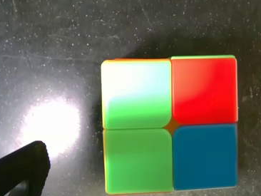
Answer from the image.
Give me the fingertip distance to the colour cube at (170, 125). Around 0.019 m, I'd say.
